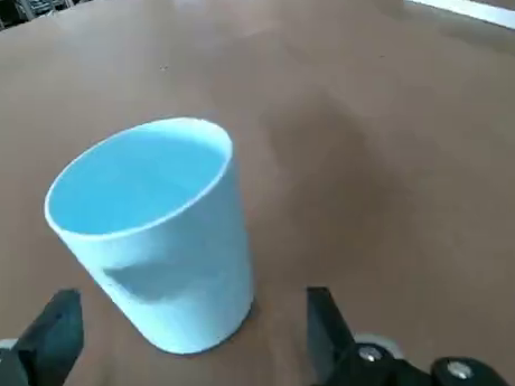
Question: the cup at (146, 207) how wide
Roughly is fine. Use a full sentence.
Answer: The width of the cup at (146, 207) is 63 mm.

Question: Let me know the length of the cup at (146, 207). Roughly is fine. Use a full sentence.
Answer: The estimated length of the cup at (146, 207) is 99 mm.

